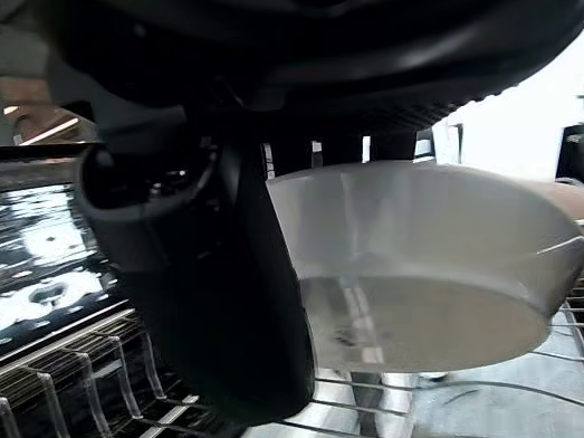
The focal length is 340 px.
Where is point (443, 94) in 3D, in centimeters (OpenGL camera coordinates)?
(2.8, 2.3, -6.1)

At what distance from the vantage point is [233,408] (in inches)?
3.37

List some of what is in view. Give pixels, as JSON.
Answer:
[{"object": "white bowl", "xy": [428, 267]}]

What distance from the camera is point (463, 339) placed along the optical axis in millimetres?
126

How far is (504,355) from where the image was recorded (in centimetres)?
13.5

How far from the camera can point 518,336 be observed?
11.7 centimetres

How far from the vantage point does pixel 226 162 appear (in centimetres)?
5.9

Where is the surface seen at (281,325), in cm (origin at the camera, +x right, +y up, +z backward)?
(-0.2, -2.4, -7.5)

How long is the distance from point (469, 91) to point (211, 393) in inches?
3.41

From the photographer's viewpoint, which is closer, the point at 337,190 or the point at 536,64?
the point at 536,64

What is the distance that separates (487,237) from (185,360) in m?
0.082

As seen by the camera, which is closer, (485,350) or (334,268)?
(334,268)

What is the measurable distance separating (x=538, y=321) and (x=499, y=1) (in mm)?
98

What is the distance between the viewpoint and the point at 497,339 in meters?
0.121

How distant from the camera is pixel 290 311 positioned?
0.078 metres

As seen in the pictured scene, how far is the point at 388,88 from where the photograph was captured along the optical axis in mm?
60

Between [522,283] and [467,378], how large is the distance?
21.0 cm
